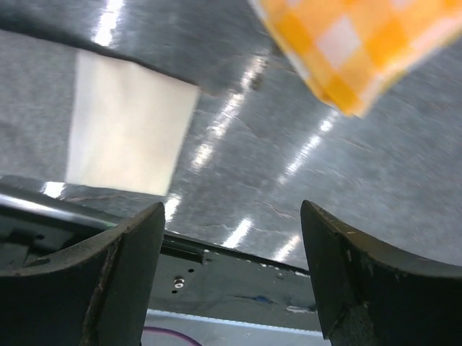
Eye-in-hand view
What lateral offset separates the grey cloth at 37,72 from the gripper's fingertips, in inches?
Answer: Looks like 4.3 in to the left.
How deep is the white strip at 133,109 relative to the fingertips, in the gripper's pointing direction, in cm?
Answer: 7.2 cm in the pointing direction.
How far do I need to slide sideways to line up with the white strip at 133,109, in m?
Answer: Maybe 0.065 m to the left.
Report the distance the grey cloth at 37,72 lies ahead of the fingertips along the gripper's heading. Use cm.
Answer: 6.5 cm in the pointing direction.
